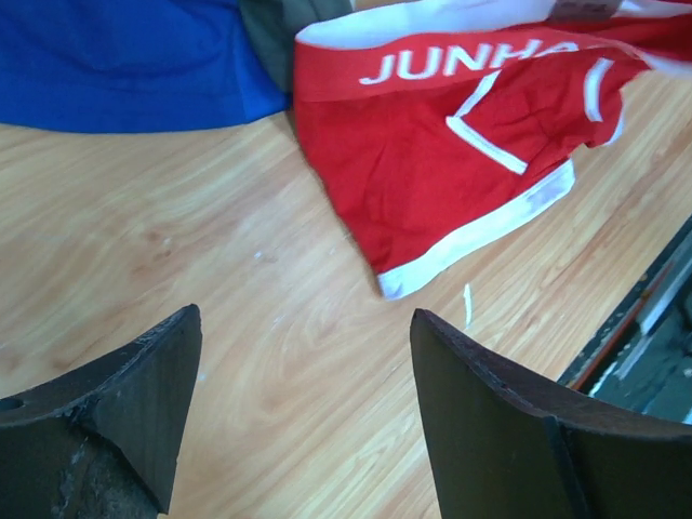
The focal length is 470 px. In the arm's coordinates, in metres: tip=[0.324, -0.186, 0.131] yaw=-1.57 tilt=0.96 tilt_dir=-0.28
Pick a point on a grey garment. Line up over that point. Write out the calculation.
Grey garment: at (268, 35)
Spot straight below the gripper: (223, 295)
Offset right in the image ≈ 0.010 m
Offset up in the image ≈ 0.131 m
Image right, in the arm's axes = (cos(yaw), sin(yaw)) = (cos(-1.57), sin(-1.57)) = (0.001, -1.000)
Image up, in the arm's axes = (-sin(yaw), cos(yaw)) = (1.000, 0.001)
Move = offset right · image right + offset up · image up = 0.010 · (0.001, -1.000) + 0.131 · (1.000, 0.001) = (0.131, -0.010) m
New position = tip + move = (0.324, -0.186) + (0.131, -0.010) = (0.455, -0.196) m
Distance to move = √(0.131² + (-0.010)²) = 0.131 m
Lined up before the move (within 0.02 m)? 0.131 ≥ 0.02, so no
